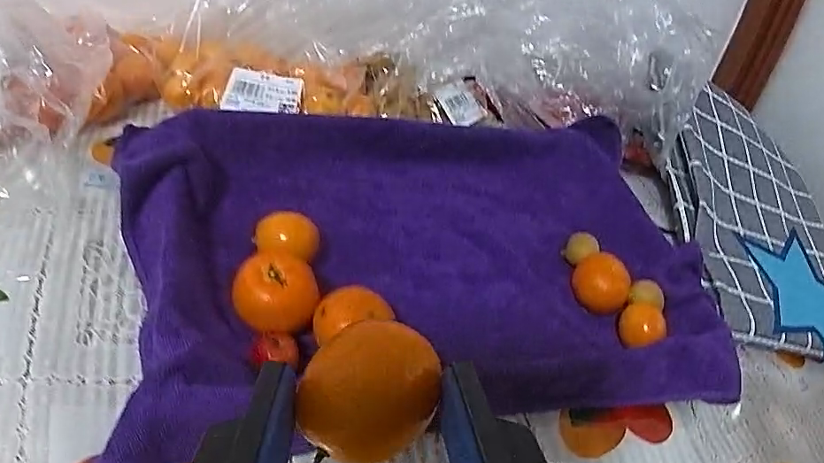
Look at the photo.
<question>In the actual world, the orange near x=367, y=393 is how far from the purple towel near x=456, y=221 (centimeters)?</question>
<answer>26.0</answer>
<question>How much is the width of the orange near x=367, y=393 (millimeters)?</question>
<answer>31</answer>
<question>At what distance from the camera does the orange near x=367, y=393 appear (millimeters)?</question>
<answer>116</answer>
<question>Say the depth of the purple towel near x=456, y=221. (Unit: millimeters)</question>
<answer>365</answer>
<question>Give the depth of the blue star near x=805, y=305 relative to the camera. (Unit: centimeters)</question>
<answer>36.1</answer>
